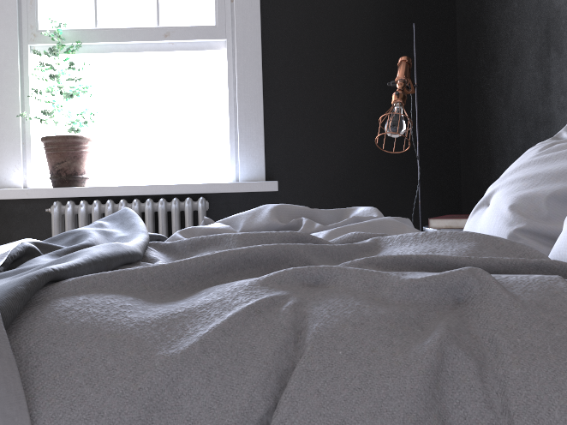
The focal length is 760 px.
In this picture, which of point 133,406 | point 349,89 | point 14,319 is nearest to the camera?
point 133,406

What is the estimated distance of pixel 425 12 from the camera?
5396 millimetres

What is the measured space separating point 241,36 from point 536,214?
3.21 m

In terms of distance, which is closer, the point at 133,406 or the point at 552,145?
the point at 133,406

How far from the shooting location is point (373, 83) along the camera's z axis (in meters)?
5.38

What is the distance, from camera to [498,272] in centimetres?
168

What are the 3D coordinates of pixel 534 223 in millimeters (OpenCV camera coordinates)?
(759, 31, 2361)

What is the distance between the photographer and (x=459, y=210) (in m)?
5.46

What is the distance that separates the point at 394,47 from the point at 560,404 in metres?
4.44

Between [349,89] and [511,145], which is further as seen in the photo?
[349,89]

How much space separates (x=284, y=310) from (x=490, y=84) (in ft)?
12.4

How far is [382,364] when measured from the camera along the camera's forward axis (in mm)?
1265

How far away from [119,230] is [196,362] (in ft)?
4.11

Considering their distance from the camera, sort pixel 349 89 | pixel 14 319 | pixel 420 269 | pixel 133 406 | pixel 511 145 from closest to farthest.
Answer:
pixel 133 406
pixel 14 319
pixel 420 269
pixel 511 145
pixel 349 89

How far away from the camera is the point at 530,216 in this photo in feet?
7.87

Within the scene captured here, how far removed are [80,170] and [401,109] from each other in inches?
87.8

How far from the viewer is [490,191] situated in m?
2.68

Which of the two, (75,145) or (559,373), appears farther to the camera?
(75,145)

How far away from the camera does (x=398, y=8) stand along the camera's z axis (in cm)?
538

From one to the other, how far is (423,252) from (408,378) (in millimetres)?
680

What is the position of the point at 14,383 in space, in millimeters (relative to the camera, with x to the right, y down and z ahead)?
(-418, 266, 1169)

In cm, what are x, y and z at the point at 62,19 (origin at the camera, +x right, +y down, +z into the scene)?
(-153, -133, 512)

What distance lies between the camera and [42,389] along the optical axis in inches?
47.1
